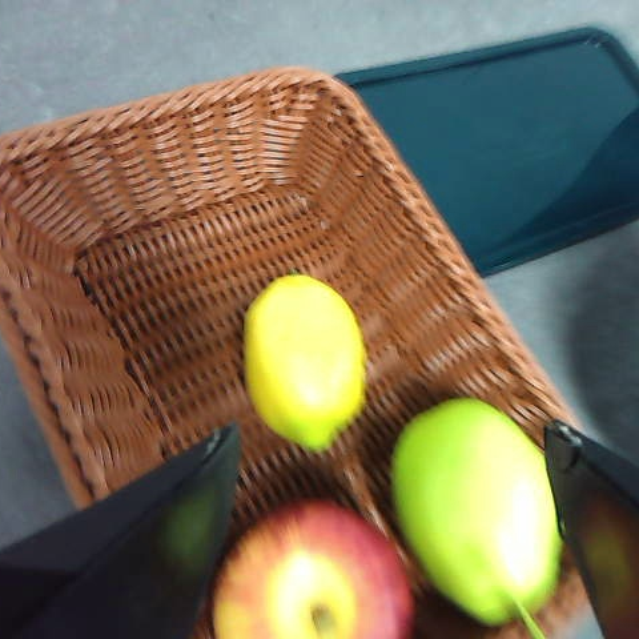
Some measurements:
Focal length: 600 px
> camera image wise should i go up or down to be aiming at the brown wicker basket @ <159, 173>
Up.
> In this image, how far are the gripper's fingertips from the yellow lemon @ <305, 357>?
The gap is 13.6 cm.
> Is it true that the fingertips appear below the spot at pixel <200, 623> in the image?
No.
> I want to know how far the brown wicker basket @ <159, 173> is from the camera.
31.4 cm or so.
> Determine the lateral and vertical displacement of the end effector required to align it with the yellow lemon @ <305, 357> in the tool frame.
Go 3.9 cm left and 3.6 cm down.
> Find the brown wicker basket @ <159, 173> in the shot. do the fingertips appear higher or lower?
The fingertips are lower in the shot.
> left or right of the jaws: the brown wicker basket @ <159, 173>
Left.
